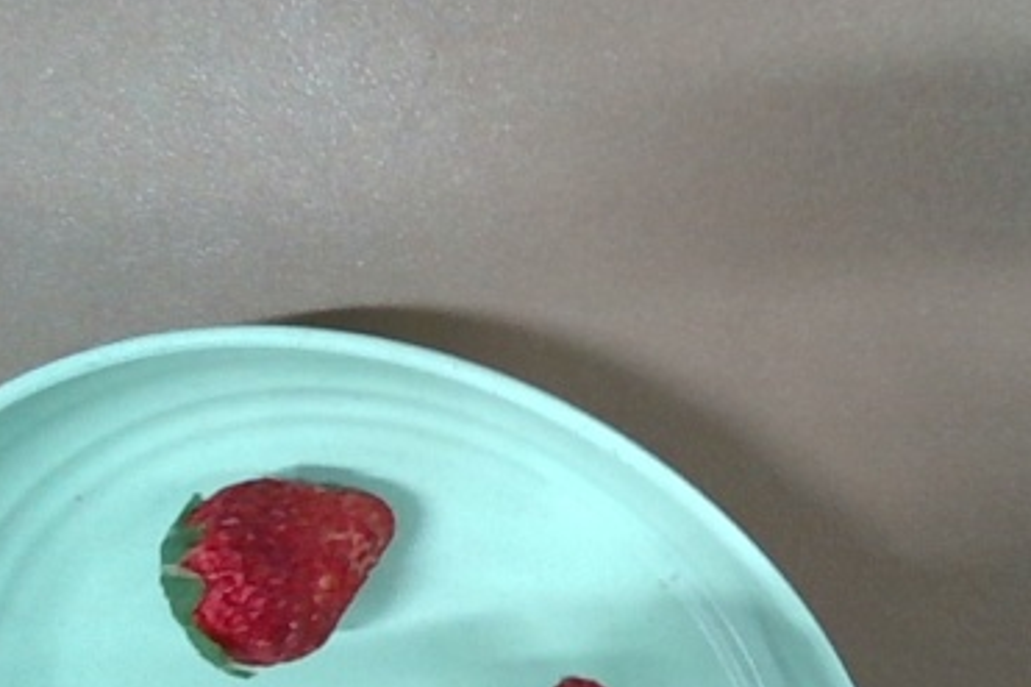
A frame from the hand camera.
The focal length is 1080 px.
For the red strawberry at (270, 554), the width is 3 centimetres.
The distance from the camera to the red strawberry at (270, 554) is 17 centimetres.
